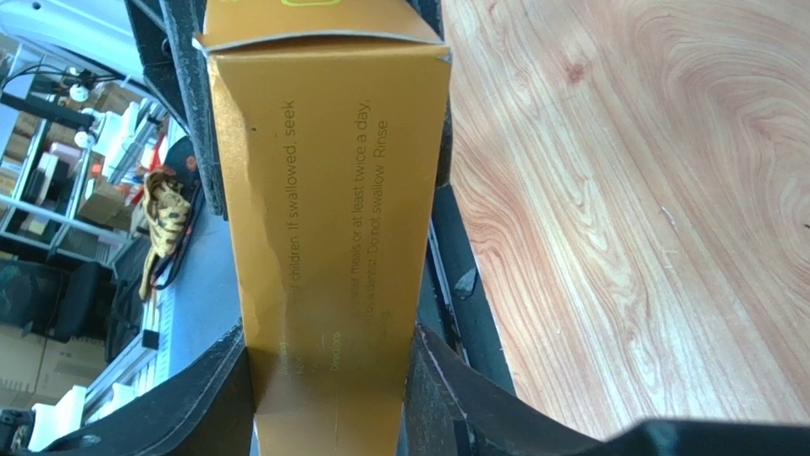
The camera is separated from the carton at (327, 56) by 8.4 centimetres.
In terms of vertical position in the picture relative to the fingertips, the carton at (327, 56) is further up.
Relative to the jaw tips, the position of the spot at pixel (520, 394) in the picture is lower.
